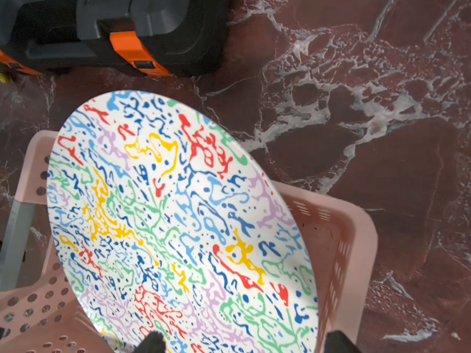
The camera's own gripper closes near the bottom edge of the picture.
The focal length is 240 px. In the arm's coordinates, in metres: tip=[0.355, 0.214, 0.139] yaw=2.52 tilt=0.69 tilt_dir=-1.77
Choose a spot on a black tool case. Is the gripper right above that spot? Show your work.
Black tool case: at (52, 31)
Going straight down, the gripper lands at: (277, 305)
Offset right in the picture: about -0.283 m
Offset up in the picture: about 0.280 m
Picture right, in the arm's axes = (cos(yaw), sin(yaw)) = (cos(2.52), sin(2.52)) = (-0.813, 0.582)
Picture up, in the arm's axes = (-sin(yaw), cos(yaw)) = (-0.582, -0.813)
Move = offset right * picture right + offset up * picture up = -0.283 * (-0.813, 0.582) + 0.280 * (-0.582, -0.813) = (0.067, -0.392) m
New position = tip + move = (0.355, 0.214) + (0.067, -0.392) = (0.422, -0.178) m
Length of the move = sqrt(0.067^2 + (-0.392)^2) = 0.398 m
Lined up (within 0.02 m)? 0.398 >= 0.02, so no
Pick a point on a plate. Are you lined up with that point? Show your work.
Plate: at (181, 249)
Going straight down, the gripper lands at: (277, 305)
Offset right in the picture: about -0.070 m
Offset up in the picture: about 0.032 m
Picture right, in the arm's axes = (cos(yaw), sin(yaw)) = (cos(2.52), sin(2.52)) = (-0.813, 0.582)
Picture up, in the arm's axes = (-sin(yaw), cos(yaw)) = (-0.582, -0.813)
Move = offset right * picture right + offset up * picture up = -0.070 * (-0.813, 0.582) + 0.032 * (-0.582, -0.813) = (0.038, -0.067) m
New position = tip + move = (0.355, 0.214) + (0.038, -0.067) = (0.393, 0.147) m
Length of the move = sqrt(0.038^2 + (-0.067)^2) = 0.077 m
Lined up (within 0.02 m)? 0.077 >= 0.02, so no
